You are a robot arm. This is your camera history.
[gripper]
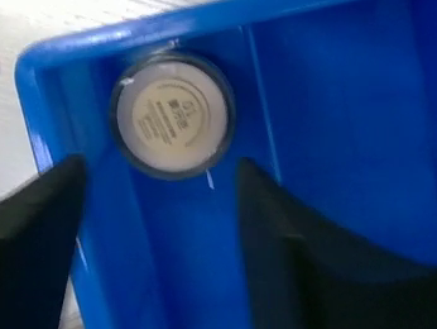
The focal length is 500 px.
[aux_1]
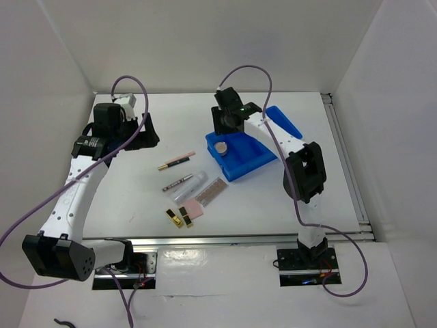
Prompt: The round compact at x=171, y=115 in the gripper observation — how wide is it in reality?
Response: 5.7 centimetres

